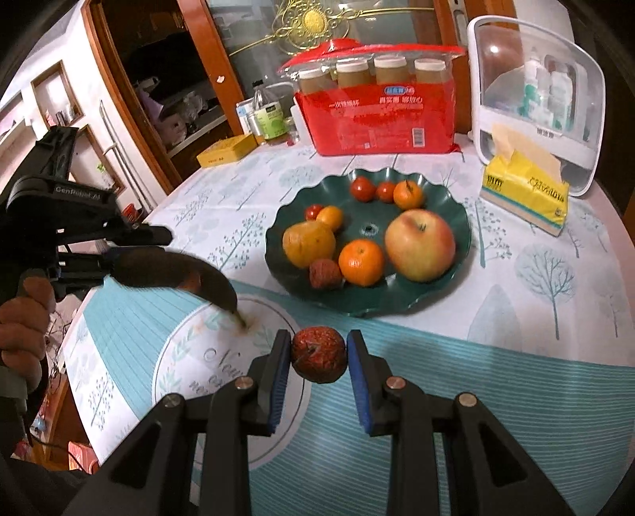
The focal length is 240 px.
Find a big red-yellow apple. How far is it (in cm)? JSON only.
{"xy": [420, 241], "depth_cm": 18.8}
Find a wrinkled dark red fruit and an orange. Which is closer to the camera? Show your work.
Wrinkled dark red fruit: pixel (318, 350), depth: about 11.2 cm
Orange: pixel (360, 260), depth: about 22.1 cm
Depths: 11.2 < 22.1
Closer to the camera: wrinkled dark red fruit
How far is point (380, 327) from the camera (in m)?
0.214
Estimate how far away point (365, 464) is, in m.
0.141
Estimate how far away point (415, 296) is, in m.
0.199
